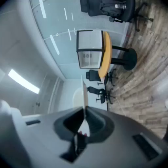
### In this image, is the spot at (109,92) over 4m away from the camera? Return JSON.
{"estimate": false}

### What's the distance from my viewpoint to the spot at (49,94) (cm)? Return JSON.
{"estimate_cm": 245.1}

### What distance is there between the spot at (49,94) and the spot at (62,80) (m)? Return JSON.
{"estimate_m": 1.130}

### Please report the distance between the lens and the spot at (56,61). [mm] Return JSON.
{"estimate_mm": 1693}

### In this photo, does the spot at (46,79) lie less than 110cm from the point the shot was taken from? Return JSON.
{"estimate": false}

